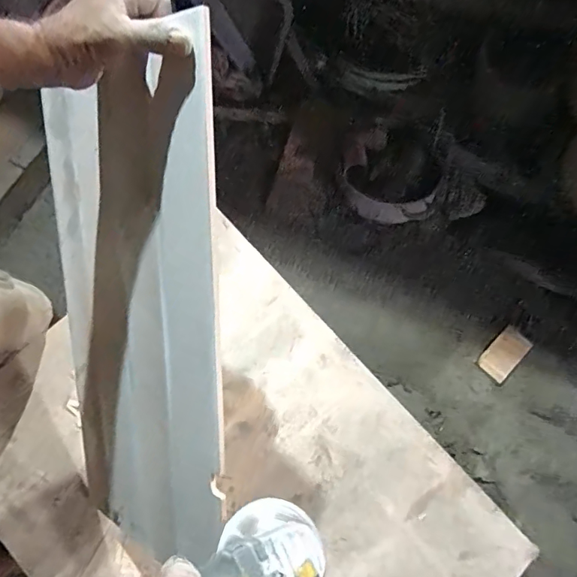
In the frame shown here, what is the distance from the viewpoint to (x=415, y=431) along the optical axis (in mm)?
751

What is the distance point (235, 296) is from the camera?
0.79 m

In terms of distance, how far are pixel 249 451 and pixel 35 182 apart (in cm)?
91.7

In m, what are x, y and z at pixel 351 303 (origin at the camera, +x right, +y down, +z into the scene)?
(0.163, 0.038, 1.216)

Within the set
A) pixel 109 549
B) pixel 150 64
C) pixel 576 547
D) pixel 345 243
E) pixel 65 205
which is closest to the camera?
pixel 150 64

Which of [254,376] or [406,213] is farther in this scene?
[406,213]

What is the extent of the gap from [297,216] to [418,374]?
1.693 ft

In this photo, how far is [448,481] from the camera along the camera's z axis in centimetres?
74.1

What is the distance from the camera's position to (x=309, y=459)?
735 millimetres

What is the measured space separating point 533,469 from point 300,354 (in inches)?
23.42

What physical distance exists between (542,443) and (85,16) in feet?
3.61

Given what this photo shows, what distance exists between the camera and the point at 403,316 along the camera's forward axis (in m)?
1.17

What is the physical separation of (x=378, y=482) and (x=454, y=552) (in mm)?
155

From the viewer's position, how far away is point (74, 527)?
69.5 centimetres

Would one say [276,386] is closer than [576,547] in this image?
Yes

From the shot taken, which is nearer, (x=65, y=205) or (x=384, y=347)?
(x=65, y=205)

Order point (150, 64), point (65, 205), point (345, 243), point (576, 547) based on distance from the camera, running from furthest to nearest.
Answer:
point (345, 243) > point (576, 547) > point (65, 205) > point (150, 64)

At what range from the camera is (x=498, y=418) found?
40.29 inches

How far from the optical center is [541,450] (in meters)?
1.00

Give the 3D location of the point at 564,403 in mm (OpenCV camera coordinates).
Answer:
(647, 269, 1100)

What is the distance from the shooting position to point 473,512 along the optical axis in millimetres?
734

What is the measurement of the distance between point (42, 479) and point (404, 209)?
94.1 cm

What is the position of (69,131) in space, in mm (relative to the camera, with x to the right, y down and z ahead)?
(-242, -173, 518)
